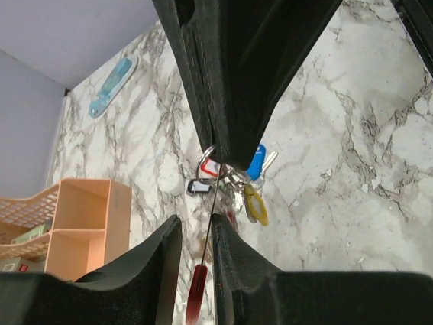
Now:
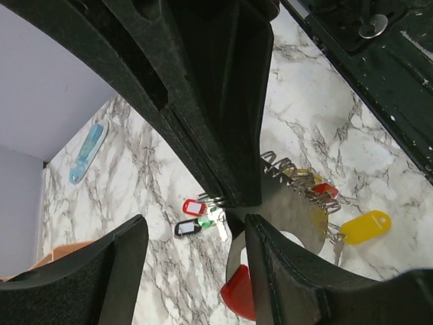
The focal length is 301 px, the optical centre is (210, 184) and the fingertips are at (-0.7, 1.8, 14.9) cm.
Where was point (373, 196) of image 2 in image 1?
[420, 196]
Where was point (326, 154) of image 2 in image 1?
[375, 138]
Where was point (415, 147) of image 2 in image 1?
out of view
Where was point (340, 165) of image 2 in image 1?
[389, 153]
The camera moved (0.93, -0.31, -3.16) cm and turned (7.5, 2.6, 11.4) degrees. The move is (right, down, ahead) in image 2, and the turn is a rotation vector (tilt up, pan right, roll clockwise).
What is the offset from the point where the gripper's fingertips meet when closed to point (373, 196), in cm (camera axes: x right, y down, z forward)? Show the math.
Same point in image 1: (420, 196)
Lens distortion: small
Without the rotation = (420, 196) rotated by (-7.5, -2.6, -11.4) degrees = (403, 195)
Parallax in x = 403 - 373 = 30 px
Pixels from centre = 403 - 210 = 193 px
Depth = (focal length * move right - pixels from centre * move ahead) / parallax = (301 * 0.93 - 193 * (-3.16)) / 30 = (279.93 - (-609.88)) / 30 = 889.81 / 30 = 29.7 cm
Right of the camera ~ 16.3 cm
Down from the camera ~ 1.2 cm
From the fingertips = (right, down, depth) - fingertips = (16.3, 1.2, 29.7) - (-0.7, 1.8, 14.9) = (17.0, -0.6, 14.8) cm
Between the fingers? no
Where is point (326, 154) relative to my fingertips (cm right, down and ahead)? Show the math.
Same point in image 1: (375, 138)
Lens distortion: small
Without the rotation = (375, 138) rotated by (-7.5, -2.6, -11.4) degrees = (347, 149)
Parallax in x = 347 - 326 = 21 px
Pixels from centre = 347 - 210 = 137 px
Depth = (focal length * move right - pixels from centre * move ahead) / parallax = (301 * 0.93 - 137 * (-3.16)) / 21 = (279.93 - (-432.92)) / 21 = 712.85 / 21 = 33.9 cm
Right of the camera = (x - centre x) * depth / focal length = (326 - 210) * 33.9 / 301 = 13.1 cm
Down from the camera = (y - centre y) * depth / focal length = (154 - 184) * 33.9 / 301 = -3.4 cm
From the fingertips = (right, down, depth) - fingertips = (13.1, -3.4, 33.9) - (-0.7, 1.8, 14.9) = (13.8, -5.2, 19.0) cm
Between the fingers? no
